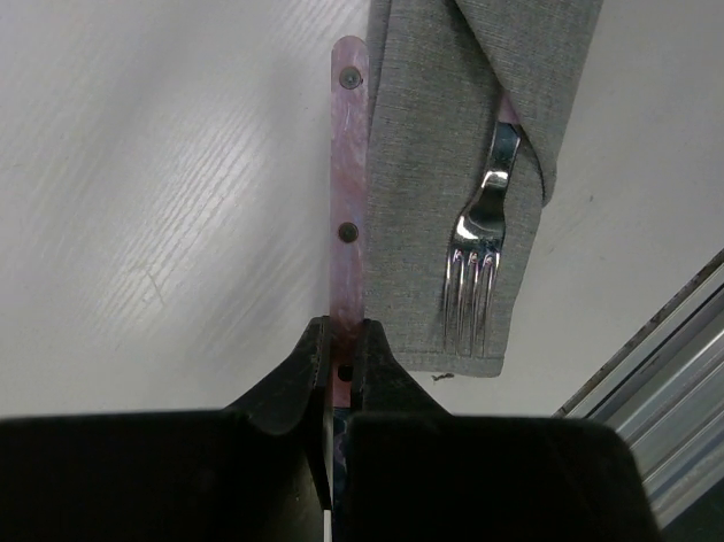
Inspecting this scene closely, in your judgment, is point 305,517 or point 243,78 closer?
point 305,517

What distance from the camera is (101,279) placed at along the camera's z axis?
202 mm

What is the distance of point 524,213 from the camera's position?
203mm

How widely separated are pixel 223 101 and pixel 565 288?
0.609 ft

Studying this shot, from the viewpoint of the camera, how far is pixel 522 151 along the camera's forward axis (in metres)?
0.188

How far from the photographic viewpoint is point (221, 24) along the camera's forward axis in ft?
0.572

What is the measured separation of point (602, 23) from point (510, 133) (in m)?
0.063

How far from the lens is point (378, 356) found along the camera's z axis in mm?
104

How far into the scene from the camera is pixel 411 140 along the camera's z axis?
18.0 cm

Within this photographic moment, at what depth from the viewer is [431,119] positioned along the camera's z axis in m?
0.179

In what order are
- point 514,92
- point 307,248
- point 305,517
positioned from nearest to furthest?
point 305,517, point 514,92, point 307,248

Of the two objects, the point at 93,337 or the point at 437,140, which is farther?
the point at 93,337

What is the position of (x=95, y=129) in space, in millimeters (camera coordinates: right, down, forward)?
(-107, -57, 182)

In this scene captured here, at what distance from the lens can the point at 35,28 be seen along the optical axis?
16.8 centimetres

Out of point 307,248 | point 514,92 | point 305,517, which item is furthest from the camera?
point 307,248

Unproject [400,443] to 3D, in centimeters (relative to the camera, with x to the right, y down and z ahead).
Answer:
(0.3, 1.2, 3.2)

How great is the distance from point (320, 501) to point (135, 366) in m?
0.170

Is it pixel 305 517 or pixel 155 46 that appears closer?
pixel 305 517

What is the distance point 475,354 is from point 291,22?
165mm

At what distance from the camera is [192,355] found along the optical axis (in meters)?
0.220

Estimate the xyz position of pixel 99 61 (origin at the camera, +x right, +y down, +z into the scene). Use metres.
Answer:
(-0.101, -0.081, 0.174)

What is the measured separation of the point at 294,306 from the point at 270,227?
40 millimetres
